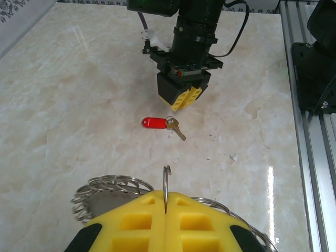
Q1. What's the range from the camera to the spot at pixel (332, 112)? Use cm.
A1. 37

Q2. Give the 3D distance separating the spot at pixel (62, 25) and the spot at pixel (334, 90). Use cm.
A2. 70

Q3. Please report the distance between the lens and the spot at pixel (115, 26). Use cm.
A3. 59

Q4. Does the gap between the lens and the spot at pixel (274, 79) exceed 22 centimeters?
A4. Yep.

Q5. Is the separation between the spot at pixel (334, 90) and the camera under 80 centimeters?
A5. Yep.

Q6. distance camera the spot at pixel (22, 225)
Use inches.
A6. 12

